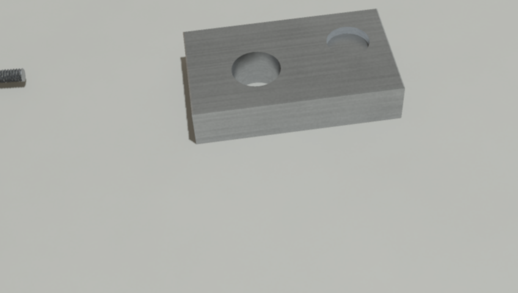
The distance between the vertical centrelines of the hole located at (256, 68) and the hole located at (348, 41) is 3 cm.
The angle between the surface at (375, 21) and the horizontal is 0 deg.
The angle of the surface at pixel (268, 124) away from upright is 0 deg.
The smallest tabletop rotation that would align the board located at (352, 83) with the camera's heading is 85 deg.
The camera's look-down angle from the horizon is 49 deg.
